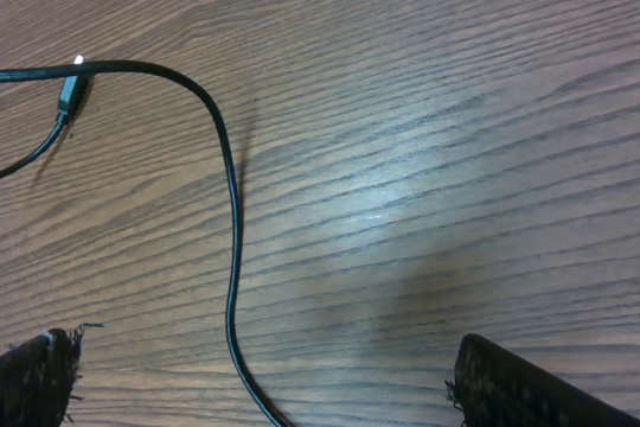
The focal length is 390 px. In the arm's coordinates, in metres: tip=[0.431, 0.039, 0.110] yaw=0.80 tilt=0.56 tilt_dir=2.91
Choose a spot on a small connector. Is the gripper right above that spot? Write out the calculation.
Small connector: at (74, 93)
Going straight down, the gripper lands at: (339, 285)
Error right in the picture ≈ -0.178 m
Error up in the picture ≈ 0.121 m
Picture right, in the arm's axes = (cos(yaw), sin(yaw)) = (cos(0.80), sin(0.80)) = (0.697, 0.717)
Picture up, in the arm's axes = (-sin(yaw), cos(yaw)) = (-0.717, 0.697)
Move = error right * picture right + error up * picture up = -0.178 * (0.697, 0.717) + 0.121 * (-0.717, 0.697) = (-0.211, -0.043) m
Target = tip + move = (0.431, 0.039) + (-0.211, -0.043) = (0.220, -0.004) m
Distance to move = sqrt((-0.211)^2 + (-0.043)^2) = 0.215 m
Lined up (within 0.02 m)? 0.215 >= 0.02, so no
